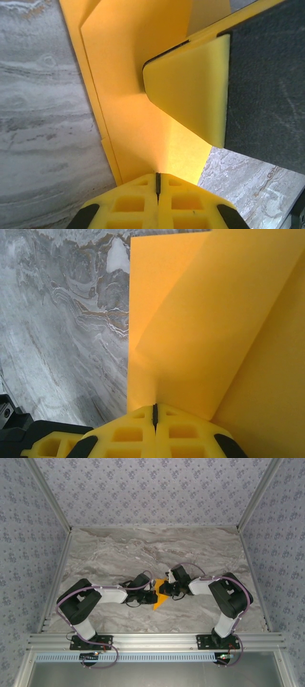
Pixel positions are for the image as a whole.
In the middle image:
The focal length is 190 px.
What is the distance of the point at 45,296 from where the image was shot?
0.605ft

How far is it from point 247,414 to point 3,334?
19.53 inches

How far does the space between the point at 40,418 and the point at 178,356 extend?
1.029 feet

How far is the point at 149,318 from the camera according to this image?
8.8cm

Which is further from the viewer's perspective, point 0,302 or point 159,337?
point 0,302

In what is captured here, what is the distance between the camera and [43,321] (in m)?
0.20

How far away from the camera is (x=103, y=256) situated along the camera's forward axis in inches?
4.23

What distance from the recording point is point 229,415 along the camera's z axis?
7.2 cm

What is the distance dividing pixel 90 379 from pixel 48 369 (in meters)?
0.10

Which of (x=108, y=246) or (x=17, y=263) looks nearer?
(x=108, y=246)

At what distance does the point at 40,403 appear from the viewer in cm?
27.7

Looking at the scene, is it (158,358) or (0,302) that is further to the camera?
(0,302)

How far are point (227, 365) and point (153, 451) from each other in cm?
3.9

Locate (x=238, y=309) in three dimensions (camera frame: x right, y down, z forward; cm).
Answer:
(2.8, -1.1, 6.2)

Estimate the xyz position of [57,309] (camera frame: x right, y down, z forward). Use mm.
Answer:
(-87, -31, 168)

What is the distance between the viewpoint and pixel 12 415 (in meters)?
0.13

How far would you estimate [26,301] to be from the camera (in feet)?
0.77
